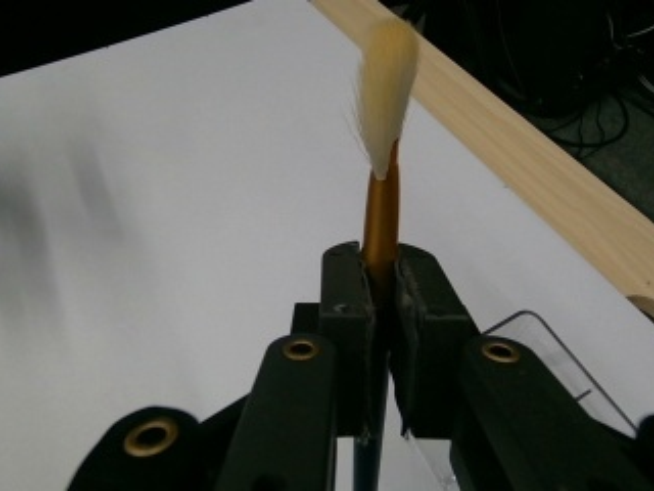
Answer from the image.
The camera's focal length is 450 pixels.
<question>Guess how far pixel 636,27 is from the lens.</question>
<answer>127.0 centimetres</answer>
<question>Out of pixel 127,224 and pixel 121,74, which is closer in?</question>
<answer>pixel 127,224</answer>
<question>What is the distance between the camera and pixel 344,467?</question>
<answer>26.6 centimetres</answer>
<question>Judging by depth only, is pixel 144,199 nearer to the viewer than pixel 634,146? (yes/no)</question>
<answer>yes</answer>
